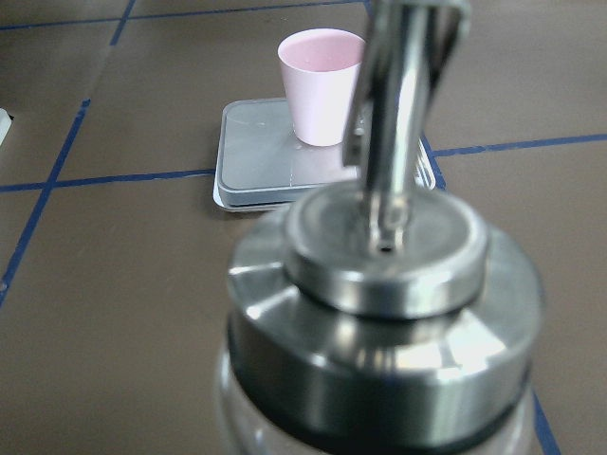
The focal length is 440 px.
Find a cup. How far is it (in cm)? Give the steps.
Pixel: (321, 59)
Opposite edges: (300, 139), (325, 28)
Apparent size = sqrt((325 - 300)^2 + (139 - 28)^2) = 114 px
Physical size ≈ 10.0 cm
Distance = focal length * physical size / apparent size = 440 * 10.0 / 114 = 38.6 cm
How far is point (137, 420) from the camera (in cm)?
29.4
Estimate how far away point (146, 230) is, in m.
0.408
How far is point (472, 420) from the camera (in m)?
0.158
